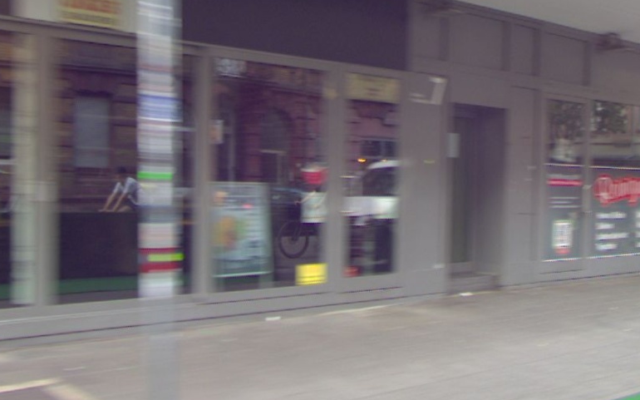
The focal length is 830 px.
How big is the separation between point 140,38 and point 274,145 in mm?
4612

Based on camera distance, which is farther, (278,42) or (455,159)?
(455,159)

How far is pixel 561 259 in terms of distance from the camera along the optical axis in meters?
11.2

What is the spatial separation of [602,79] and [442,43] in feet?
11.2

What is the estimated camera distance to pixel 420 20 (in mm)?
9307

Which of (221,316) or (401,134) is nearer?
(221,316)

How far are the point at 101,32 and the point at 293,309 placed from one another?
3147mm

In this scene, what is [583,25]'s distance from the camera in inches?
446

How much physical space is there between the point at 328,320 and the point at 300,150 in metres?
3.60

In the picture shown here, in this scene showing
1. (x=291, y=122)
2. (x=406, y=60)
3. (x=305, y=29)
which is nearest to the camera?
(x=305, y=29)

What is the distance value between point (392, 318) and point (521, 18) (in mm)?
4384

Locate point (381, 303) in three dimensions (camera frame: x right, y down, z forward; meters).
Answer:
(0.67, 1.08, 9.01)

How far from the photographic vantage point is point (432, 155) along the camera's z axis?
9.48 meters

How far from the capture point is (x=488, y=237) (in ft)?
35.1

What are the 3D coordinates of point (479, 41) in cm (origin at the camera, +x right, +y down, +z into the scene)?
(191, -184, 999)

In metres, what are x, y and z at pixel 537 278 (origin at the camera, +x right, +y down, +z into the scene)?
(2.83, 0.98, 10.84)

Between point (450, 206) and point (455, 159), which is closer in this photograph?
point (450, 206)

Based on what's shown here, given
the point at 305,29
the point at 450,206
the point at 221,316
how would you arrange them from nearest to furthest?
the point at 221,316
the point at 305,29
the point at 450,206

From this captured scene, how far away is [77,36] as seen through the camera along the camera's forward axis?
22.0ft

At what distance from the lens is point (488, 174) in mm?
10710

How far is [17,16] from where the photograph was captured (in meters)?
6.30

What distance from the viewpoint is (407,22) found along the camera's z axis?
908 centimetres

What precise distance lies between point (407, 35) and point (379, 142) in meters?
1.21
